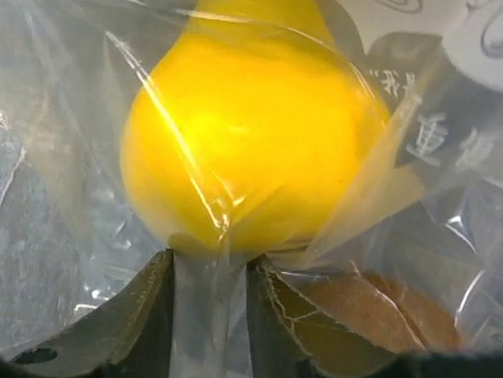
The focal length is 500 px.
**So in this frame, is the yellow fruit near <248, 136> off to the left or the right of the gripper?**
Right

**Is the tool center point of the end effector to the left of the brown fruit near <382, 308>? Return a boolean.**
True

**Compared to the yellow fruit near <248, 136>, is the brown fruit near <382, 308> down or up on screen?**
Down

